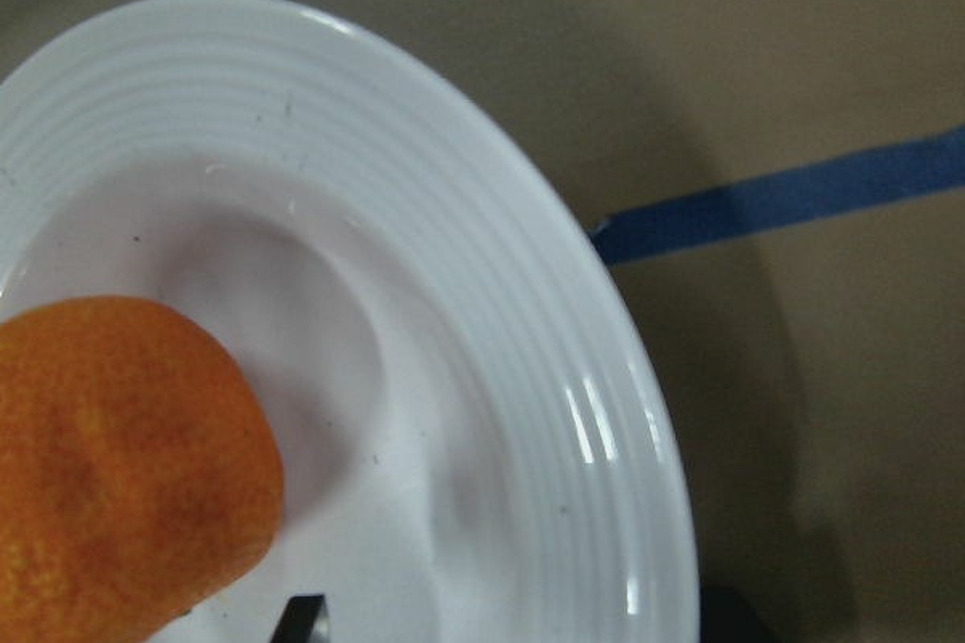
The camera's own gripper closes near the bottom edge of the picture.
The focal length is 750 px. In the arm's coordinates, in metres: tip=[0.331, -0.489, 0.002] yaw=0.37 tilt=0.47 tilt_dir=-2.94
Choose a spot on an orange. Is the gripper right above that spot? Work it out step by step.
Orange: at (108, 466)
Spot straight below the gripper: (508, 619)
Gap right in the image ≈ -0.054 m
Gap up in the image ≈ 0.039 m
Image right, in the arm's axes = (cos(yaw), sin(yaw)) = (cos(0.37), sin(0.37)) = (0.932, 0.362)
Image up, in the arm's axes = (-sin(yaw), cos(yaw)) = (-0.362, 0.932)
Move = gap right × image right + gap up × image up = -0.054 × (0.932, 0.362) + 0.039 × (-0.362, 0.932) = (-0.064, 0.017) m
Target = tip + move = (0.331, -0.489) + (-0.064, 0.017) = (0.267, -0.472) m
Distance to move = √((-0.064)² + 0.017²) = 0.066 m
Lined up (within 0.02 m)? 0.066 ≥ 0.02, so no
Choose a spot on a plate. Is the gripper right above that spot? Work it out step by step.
Plate: at (234, 158)
Spot straight below the gripper: (508, 619)
Gap right in the image ≈ -0.047 m
Gap up in the image ≈ 0.098 m
Image right, in the arm's axes = (cos(yaw), sin(yaw)) = (cos(0.37), sin(0.37)) = (0.932, 0.362)
Image up, in the arm's axes = (-sin(yaw), cos(yaw)) = (-0.362, 0.932)
Move = gap right × image right + gap up × image up = -0.047 × (0.932, 0.362) + 0.098 × (-0.362, 0.932) = (-0.079, 0.074) m
Target = tip + move = (0.331, -0.489) + (-0.079, 0.074) = (0.252, -0.415) m
Distance to move = √((-0.079)² + 0.074²) = 0.108 m
Lined up (within 0.02 m)? 0.108 ≥ 0.02, so no
